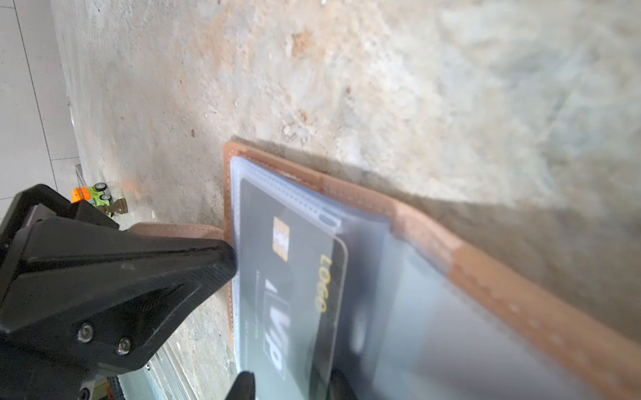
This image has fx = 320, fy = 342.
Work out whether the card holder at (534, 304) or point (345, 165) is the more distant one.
point (345, 165)
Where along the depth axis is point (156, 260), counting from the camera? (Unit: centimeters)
~12.4 cm
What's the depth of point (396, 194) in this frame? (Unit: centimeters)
~7.9 cm
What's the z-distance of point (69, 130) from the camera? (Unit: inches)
~22.4 in
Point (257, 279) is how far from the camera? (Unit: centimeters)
~12.9 cm
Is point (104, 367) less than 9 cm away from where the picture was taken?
no
